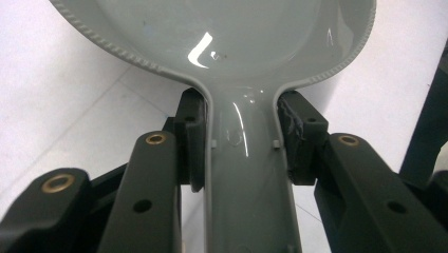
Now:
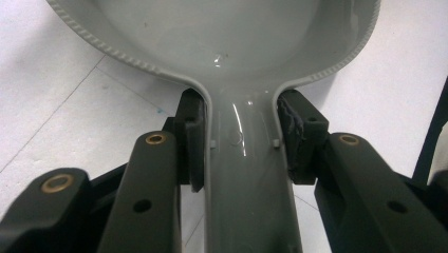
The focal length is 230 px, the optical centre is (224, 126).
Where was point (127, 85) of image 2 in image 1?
[141, 95]
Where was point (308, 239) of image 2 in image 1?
hidden
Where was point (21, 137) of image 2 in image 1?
[56, 133]
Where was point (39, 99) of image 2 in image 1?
[72, 104]
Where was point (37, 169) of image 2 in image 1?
[65, 158]
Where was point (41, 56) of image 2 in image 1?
[77, 71]
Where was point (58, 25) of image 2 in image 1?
[92, 48]
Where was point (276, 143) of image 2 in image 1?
moved
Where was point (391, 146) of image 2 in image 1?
hidden
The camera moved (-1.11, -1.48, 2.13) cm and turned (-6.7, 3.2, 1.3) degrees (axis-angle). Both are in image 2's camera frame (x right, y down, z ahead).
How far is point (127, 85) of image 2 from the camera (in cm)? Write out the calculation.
Same point in image 1: (141, 95)
Lens distortion: small
Corrected for the turn = (141, 95) rotated by (6.7, -3.2, -1.3) degrees = (123, 68)
Parallax in y = 68 - 85 = -17 px
Pixels from centre = 68 - 126 = -58 px
Depth = (focal length * move down - pixels from centre * move ahead) / parallax = (230 * (-1.48) - (-58) * 2.13) / (-17) = (-340.4 - (-123.54)) / (-17) = -216.86 / (-17) = 12.8 cm
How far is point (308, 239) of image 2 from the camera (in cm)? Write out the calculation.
Same point in image 1: hidden, so can't triangulate
Depth ~ 12.7 cm
